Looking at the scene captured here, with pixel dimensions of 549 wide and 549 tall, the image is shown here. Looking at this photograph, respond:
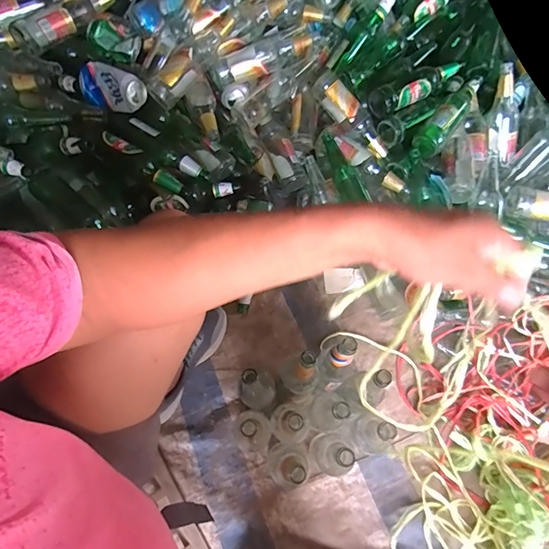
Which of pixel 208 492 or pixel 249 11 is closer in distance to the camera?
pixel 208 492

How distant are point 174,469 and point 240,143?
73.2cm

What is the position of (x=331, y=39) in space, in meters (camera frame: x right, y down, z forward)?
(0.156, -0.647, 1.087)

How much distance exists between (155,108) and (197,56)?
0.145 meters

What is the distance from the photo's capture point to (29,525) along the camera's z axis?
22.4cm

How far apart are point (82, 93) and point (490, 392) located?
42.41 inches

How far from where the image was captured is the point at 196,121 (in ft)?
3.158

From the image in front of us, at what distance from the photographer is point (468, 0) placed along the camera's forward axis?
1.012 meters

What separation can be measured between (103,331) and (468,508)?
30.20 inches

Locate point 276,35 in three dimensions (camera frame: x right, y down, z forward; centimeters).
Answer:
(0.5, -59.7, 98.5)

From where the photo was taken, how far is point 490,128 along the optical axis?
1.000 meters

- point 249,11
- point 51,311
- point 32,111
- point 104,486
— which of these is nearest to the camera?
point 51,311

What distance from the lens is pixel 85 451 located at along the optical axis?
1.122ft

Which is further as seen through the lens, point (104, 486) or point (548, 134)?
point (548, 134)

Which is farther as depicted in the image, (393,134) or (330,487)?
(393,134)

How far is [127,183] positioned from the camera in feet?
3.274

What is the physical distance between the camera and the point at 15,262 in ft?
0.912

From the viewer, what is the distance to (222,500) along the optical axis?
2.491 feet

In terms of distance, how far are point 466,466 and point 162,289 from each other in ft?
2.394

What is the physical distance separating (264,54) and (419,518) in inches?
41.48

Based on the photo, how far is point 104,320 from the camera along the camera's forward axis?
12.91 inches

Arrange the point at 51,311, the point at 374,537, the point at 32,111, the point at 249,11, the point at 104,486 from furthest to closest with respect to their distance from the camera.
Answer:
the point at 249,11 → the point at 32,111 → the point at 374,537 → the point at 104,486 → the point at 51,311

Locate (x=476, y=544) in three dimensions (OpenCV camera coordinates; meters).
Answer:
(0.373, 0.498, 0.728)
